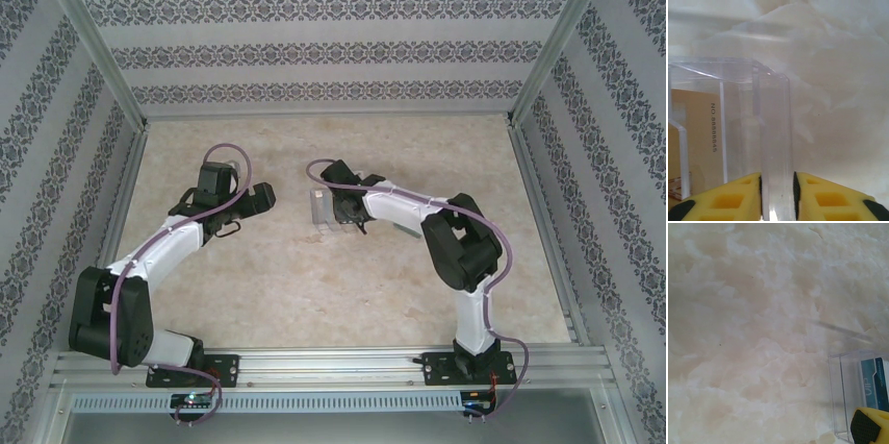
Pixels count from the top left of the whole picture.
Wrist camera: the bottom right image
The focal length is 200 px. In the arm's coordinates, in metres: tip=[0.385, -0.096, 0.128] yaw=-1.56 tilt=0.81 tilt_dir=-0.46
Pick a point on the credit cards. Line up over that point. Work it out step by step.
Credit cards: pixel (881, 384)
Going straight down, the gripper lands at: (705, 404)
Error right in the image ≈ 0.170 m
Error up in the image ≈ 0.019 m
Image right, in the arm's axes = (cos(yaw), sin(yaw)) = (cos(-1.56), sin(-1.56)) = (0.011, -1.000)
Image up, in the arm's axes = (-sin(yaw), cos(yaw)) = (1.000, 0.011)
Move = error right · image right + error up · image up = 0.170 · (0.011, -1.000) + 0.019 · (1.000, 0.011) = (0.021, -0.170) m
Goal = tip + move = (0.385, -0.096) + (0.021, -0.170) = (0.406, -0.266) m
Length of the move = √(0.021² + (-0.170)²) = 0.171 m
Already lined up (within 0.02 m)? 0.171 ≥ 0.02, so no
